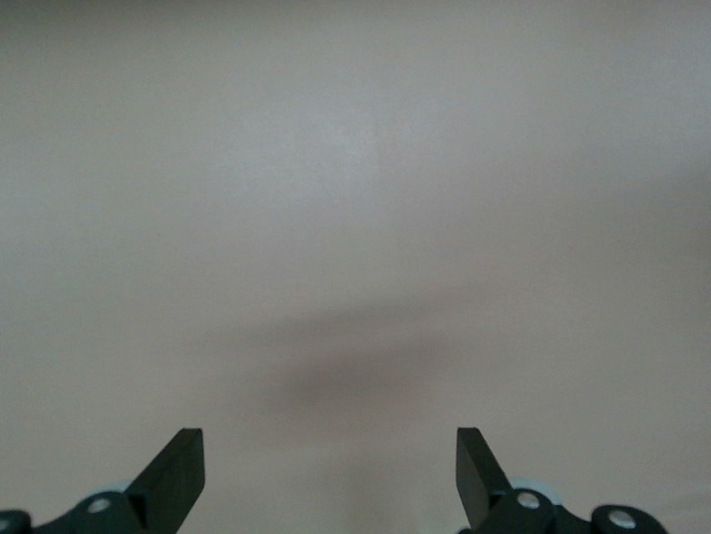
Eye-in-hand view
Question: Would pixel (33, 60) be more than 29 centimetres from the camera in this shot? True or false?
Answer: true

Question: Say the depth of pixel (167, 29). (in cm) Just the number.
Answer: 55.1

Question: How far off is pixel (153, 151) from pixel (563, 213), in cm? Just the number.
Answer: 56.8

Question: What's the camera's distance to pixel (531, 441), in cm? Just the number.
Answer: 64.7

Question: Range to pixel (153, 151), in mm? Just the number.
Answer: 574

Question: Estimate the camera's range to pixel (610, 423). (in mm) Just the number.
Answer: 647

